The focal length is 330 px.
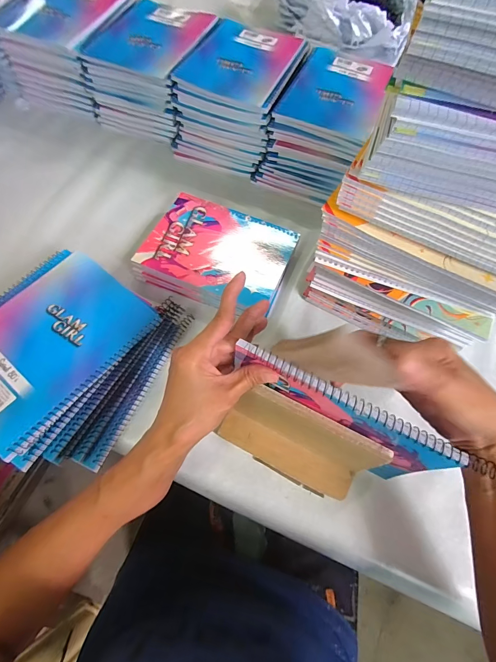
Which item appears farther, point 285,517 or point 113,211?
point 113,211

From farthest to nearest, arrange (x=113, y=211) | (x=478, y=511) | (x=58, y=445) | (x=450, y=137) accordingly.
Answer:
(x=113, y=211) → (x=58, y=445) → (x=478, y=511) → (x=450, y=137)

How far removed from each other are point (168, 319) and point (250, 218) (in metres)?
0.20

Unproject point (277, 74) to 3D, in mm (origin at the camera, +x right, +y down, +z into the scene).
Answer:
(47, -406, 530)

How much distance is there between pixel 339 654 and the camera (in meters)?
0.42

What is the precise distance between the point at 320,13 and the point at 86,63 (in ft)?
1.57

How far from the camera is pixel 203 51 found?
539mm

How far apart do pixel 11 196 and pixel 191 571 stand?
0.66 metres

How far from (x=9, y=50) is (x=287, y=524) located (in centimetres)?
88.0

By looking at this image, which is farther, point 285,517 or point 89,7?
point 89,7

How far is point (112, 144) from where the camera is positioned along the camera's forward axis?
24.20 inches

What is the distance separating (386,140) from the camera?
0.776ft

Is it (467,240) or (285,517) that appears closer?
(467,240)

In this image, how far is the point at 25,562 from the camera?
257 mm

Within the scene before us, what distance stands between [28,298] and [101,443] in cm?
18.7

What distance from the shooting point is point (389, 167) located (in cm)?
25.8

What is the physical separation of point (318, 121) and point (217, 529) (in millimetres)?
665

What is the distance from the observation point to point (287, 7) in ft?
2.38

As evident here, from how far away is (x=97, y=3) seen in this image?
1.987 feet

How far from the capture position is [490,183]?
24.1cm

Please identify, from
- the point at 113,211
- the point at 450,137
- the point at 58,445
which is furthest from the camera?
the point at 113,211

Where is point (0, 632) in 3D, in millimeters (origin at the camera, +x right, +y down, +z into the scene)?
(-180, 219, 243)

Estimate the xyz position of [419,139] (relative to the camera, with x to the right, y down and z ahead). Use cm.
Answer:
(11.7, -13.1, 22.9)
